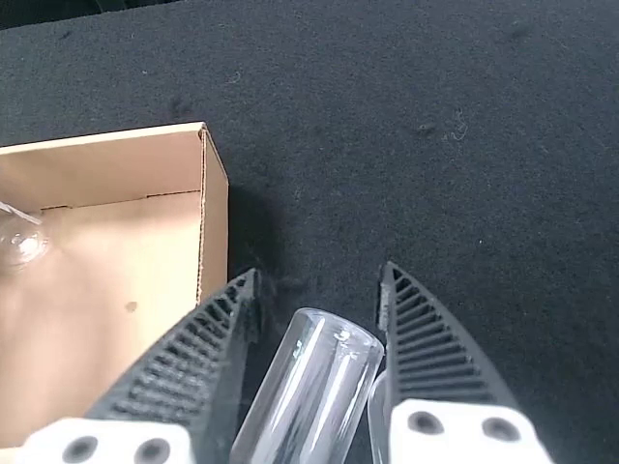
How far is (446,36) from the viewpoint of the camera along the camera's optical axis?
301mm

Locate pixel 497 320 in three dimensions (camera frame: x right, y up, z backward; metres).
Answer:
(0.090, -0.044, -0.205)

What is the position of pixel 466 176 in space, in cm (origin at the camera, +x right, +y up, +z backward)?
(9.1, 2.8, -24.5)

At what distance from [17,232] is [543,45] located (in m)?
0.34

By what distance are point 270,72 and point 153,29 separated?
0.11m

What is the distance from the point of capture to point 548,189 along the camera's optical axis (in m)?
0.23

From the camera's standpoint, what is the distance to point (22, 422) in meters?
0.21

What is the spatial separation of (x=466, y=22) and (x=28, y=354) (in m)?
0.34

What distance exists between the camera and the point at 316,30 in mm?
322

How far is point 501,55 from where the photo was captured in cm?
28.6

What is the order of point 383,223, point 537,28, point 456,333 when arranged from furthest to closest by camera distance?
point 537,28
point 383,223
point 456,333

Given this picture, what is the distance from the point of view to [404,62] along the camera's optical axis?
11.59 inches

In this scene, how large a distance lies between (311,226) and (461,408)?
0.542 feet

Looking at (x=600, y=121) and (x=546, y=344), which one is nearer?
(x=546, y=344)

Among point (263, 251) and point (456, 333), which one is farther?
point (263, 251)

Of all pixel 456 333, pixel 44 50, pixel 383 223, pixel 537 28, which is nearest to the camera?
pixel 456 333

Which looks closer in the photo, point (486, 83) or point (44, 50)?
point (486, 83)

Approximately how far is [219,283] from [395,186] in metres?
0.11

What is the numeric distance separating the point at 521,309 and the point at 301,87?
19.1cm

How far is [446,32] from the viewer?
0.994 feet

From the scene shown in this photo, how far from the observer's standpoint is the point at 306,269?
23.0 cm

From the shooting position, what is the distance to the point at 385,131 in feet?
0.88

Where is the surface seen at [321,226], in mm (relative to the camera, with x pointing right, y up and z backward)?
(10, 0, -242)
